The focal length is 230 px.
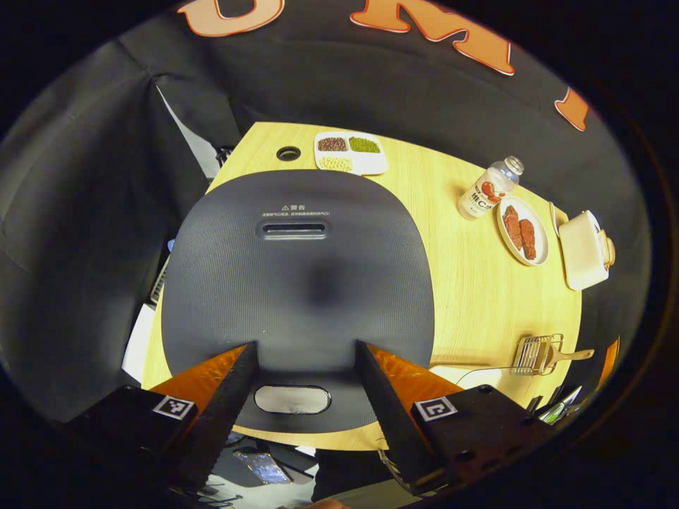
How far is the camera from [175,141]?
0.650 metres

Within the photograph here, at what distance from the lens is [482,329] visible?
325 millimetres

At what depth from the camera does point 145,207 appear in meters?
0.622

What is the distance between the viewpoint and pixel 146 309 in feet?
2.228

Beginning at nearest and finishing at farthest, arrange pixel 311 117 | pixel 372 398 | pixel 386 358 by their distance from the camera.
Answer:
1. pixel 372 398
2. pixel 386 358
3. pixel 311 117

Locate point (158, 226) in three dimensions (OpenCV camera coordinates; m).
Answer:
(-0.784, -0.146, 0.747)

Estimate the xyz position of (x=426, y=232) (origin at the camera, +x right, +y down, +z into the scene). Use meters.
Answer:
(0.156, -0.044, 0.378)

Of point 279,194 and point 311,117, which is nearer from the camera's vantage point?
point 279,194

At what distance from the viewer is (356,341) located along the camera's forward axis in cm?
15.3

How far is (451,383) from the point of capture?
0.295ft

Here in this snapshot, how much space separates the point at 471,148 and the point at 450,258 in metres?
0.398

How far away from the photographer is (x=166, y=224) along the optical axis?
2.667 feet

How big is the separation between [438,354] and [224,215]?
0.348 m

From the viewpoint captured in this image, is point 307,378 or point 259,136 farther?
point 259,136

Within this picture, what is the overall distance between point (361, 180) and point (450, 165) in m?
0.442

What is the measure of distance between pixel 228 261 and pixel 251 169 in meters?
0.267

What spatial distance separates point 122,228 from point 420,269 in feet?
2.916

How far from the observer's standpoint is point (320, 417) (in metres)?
0.130

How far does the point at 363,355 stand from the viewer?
139 mm

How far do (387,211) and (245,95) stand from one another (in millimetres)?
607

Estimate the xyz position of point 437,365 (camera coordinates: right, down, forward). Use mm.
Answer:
(158, 188, 286)

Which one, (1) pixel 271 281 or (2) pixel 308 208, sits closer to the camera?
(1) pixel 271 281

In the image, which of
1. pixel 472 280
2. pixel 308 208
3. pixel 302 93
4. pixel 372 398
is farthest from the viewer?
pixel 302 93
